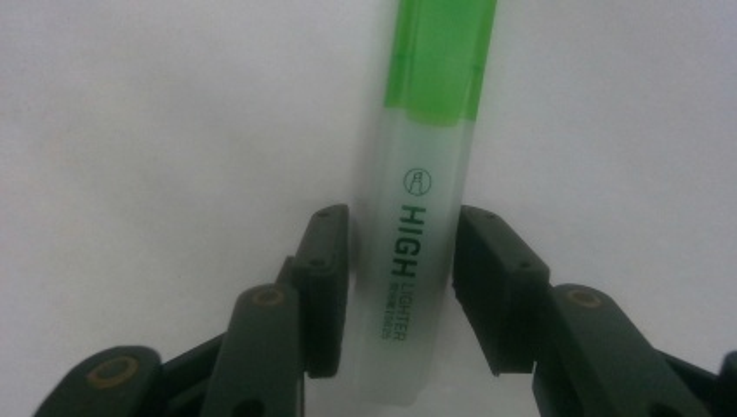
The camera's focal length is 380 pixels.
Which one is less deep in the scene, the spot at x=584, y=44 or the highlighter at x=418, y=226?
the highlighter at x=418, y=226

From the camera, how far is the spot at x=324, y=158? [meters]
0.119 meters

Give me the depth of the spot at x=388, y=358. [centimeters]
9.6 centimeters

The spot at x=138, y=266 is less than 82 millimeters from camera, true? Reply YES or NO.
NO

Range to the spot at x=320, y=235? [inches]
3.3 inches

